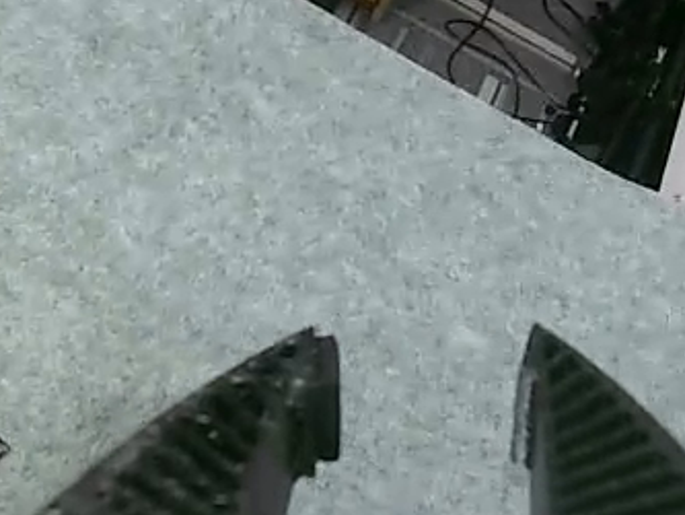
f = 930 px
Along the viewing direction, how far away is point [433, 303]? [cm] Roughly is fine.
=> approx. 37 cm
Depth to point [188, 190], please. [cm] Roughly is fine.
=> approx. 37 cm
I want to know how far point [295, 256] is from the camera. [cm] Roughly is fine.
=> approx. 37 cm
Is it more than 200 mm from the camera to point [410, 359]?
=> yes
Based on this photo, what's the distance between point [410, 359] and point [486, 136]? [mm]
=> approx. 108 mm
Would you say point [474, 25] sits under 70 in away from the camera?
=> yes
